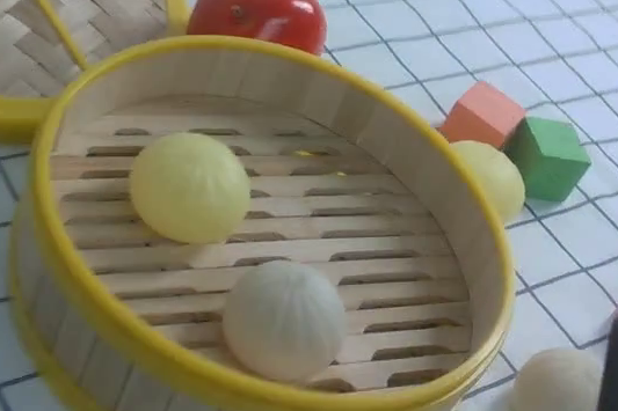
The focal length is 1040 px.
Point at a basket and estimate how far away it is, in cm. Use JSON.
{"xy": [369, 208], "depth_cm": 51.8}
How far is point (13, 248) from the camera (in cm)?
43.8
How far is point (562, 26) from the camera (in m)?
0.765
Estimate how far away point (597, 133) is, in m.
0.679
